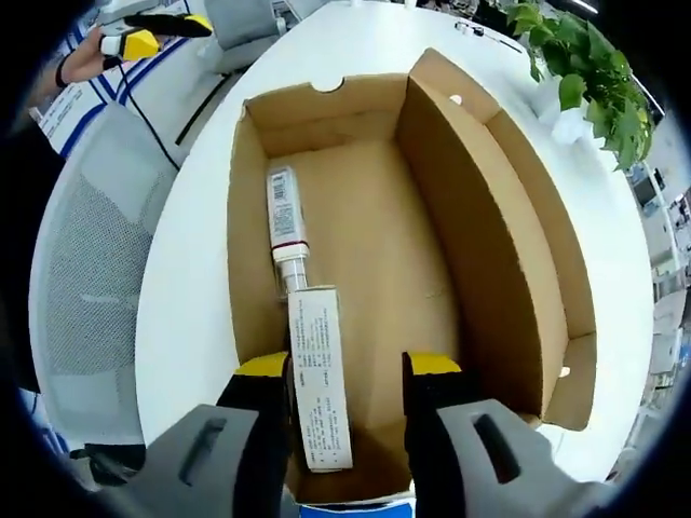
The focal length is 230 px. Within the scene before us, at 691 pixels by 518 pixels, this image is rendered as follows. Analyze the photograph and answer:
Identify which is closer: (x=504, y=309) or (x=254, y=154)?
(x=504, y=309)

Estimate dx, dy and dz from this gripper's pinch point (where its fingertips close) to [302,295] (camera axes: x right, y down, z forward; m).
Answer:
(-0.035, -0.034, -0.008)

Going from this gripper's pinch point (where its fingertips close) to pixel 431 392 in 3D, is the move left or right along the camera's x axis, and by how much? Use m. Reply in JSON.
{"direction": "right", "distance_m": 0.019}

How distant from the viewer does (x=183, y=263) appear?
19.9cm

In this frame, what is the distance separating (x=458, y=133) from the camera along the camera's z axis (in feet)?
0.43

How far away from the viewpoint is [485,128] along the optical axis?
21.4 centimetres

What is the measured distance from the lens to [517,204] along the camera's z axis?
144 mm

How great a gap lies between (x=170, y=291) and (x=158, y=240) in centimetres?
7.4

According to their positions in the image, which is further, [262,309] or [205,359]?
[205,359]

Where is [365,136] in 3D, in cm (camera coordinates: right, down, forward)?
(2.1, -12.9, 22.4)

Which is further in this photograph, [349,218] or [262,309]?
[349,218]

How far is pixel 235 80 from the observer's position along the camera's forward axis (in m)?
1.49

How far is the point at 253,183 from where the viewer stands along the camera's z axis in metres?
0.16

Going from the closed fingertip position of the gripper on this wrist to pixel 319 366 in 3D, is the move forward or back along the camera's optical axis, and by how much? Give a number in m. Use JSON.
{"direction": "back", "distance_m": 0.021}

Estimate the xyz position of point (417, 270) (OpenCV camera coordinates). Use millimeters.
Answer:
(60, 13, 188)

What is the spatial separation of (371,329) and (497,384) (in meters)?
0.11

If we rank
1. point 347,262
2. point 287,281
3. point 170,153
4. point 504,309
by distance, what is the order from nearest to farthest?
point 504,309, point 287,281, point 347,262, point 170,153

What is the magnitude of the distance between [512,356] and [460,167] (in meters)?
0.14

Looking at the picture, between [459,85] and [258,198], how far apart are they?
0.761 feet

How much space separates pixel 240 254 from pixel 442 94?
0.769ft

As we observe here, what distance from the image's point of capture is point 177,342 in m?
0.17

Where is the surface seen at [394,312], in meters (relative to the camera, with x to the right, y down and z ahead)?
(0.039, 0.047, 0.178)

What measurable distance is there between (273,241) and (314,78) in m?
0.31

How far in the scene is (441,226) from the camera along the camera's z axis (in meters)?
0.19

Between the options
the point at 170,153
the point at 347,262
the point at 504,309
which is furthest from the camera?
the point at 170,153

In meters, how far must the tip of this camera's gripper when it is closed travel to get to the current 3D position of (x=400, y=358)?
0.06

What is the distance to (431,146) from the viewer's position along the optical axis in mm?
167
